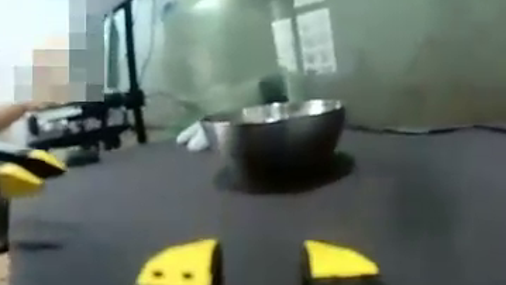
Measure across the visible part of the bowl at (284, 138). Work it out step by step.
Actual span ≈ 14.3 cm
Edges: (222, 145), (341, 134)
Span in pixels = √((341 - 222)² + (145 - 134)²) = 120 px
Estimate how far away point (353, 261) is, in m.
0.089
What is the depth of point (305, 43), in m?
0.794
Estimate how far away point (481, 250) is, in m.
0.147
